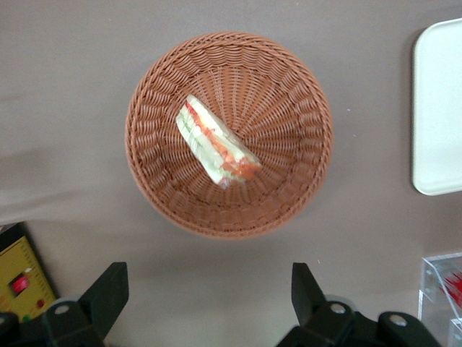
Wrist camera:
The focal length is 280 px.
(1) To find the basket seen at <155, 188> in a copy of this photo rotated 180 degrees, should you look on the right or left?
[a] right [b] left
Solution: a
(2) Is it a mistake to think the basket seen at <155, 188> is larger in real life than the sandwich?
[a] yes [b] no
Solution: b
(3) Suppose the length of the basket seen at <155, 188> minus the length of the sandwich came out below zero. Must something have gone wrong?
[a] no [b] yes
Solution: b
